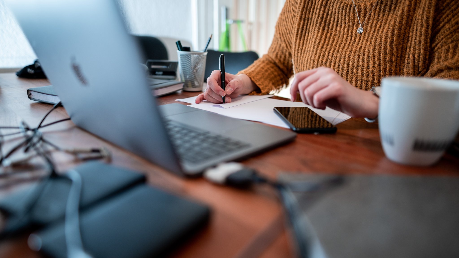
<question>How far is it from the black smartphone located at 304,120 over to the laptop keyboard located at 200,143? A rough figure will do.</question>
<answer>Straight line: 23 centimeters.</answer>
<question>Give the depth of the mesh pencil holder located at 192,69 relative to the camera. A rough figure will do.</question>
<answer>Roughly 91 centimeters from the viewpoint.</answer>
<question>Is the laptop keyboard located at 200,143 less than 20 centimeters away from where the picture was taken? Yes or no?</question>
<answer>no</answer>
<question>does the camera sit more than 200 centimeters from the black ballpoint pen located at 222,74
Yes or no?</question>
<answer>no</answer>
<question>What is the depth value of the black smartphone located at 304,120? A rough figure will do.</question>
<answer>About 59 centimeters from the camera.</answer>
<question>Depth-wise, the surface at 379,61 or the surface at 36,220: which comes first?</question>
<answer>I'd say the surface at 36,220.</answer>
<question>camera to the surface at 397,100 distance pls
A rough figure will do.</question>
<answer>Somewhere near 41 centimeters.</answer>
